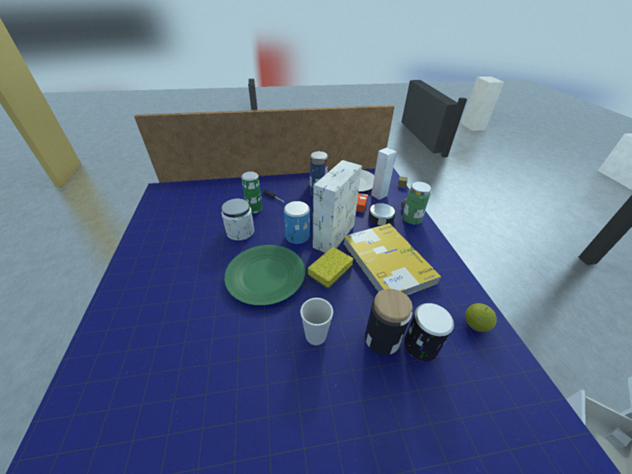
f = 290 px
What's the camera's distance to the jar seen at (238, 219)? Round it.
84 cm
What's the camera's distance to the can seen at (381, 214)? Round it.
95 cm
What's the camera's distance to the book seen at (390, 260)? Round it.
80 cm
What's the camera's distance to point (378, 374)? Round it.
60 cm
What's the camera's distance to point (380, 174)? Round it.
102 cm
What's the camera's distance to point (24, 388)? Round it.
125 cm
